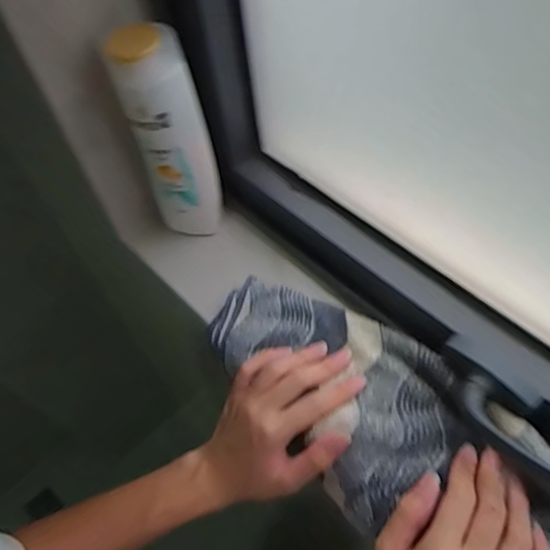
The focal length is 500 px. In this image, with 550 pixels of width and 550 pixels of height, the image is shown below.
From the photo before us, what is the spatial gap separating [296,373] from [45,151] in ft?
2.831

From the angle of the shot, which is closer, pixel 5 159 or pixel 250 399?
pixel 250 399

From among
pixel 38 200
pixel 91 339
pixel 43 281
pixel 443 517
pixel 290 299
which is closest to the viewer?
pixel 443 517

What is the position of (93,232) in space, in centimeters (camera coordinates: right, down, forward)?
(-44.6, -10.4, 123.0)

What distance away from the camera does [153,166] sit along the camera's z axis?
18.07 inches

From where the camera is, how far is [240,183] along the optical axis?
510mm

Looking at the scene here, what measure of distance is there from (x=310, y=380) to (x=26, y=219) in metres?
0.932

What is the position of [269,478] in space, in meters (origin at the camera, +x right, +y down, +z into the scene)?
(-0.004, 0.164, 0.404)

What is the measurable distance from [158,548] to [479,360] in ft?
4.091

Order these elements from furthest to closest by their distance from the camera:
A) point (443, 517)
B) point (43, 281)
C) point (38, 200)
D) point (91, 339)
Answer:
1. point (91, 339)
2. point (43, 281)
3. point (38, 200)
4. point (443, 517)

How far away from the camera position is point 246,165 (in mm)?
501

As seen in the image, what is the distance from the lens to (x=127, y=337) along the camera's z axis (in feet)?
4.563

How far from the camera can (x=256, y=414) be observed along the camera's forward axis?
16.06 inches

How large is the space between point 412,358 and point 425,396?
0.032m

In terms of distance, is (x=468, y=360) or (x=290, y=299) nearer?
(x=468, y=360)

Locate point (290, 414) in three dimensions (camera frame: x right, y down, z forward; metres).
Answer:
(0.012, 0.112, 0.403)

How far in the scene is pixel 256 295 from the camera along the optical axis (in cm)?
46.7

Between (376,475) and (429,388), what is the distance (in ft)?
0.269

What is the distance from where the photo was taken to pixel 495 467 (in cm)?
36.9

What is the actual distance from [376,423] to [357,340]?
2.97 inches

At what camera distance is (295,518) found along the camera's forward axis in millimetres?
1344

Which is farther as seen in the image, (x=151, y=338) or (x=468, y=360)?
(x=151, y=338)

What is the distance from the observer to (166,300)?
1.401 meters
